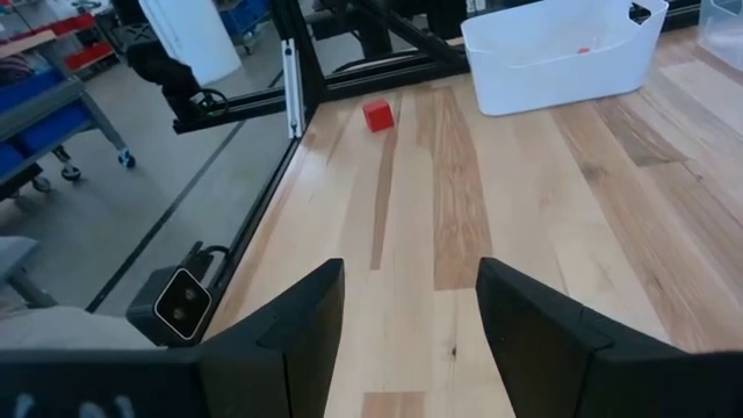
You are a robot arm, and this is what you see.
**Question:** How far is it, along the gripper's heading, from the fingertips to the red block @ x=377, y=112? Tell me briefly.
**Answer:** The approach-axis offset between the TCP and the red block @ x=377, y=112 is 0.409 m.

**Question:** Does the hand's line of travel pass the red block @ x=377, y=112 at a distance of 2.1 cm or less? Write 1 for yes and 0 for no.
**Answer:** 1

